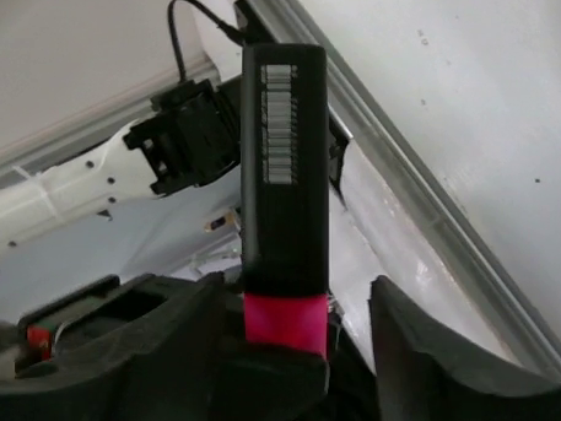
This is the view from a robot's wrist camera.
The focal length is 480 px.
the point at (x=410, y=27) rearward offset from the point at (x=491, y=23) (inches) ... 2
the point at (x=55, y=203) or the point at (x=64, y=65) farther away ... point at (x=64, y=65)
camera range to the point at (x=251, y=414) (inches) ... 6
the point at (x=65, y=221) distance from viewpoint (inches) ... 17
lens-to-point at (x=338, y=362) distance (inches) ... 41
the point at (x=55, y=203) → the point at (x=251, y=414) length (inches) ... 13
